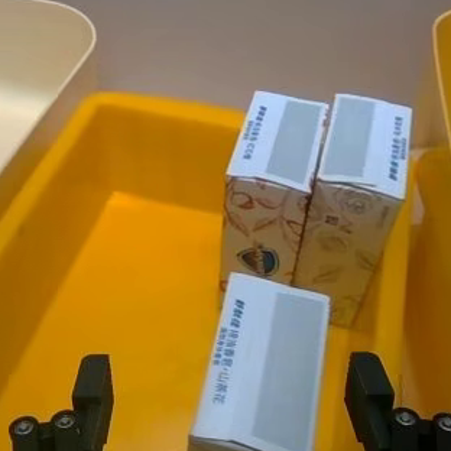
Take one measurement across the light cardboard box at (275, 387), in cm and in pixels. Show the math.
True size ~ 3.4 cm
Endpoints: (206, 379), (318, 393)
Size in pixels = sqrt((318 - 206)**2 + (393 - 379)**2) = 113 px
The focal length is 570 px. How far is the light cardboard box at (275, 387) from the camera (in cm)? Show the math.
Distance = focal length * true size / size in pixels = 570 * 3.4 / 113 = 17.2 cm
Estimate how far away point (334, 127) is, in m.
0.247
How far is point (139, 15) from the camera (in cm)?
37.7
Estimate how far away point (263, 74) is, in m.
0.386
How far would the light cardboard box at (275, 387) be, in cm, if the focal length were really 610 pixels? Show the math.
Distance = focal length * true size / size in pixels = 610 * 3.4 / 113 = 18.4 cm
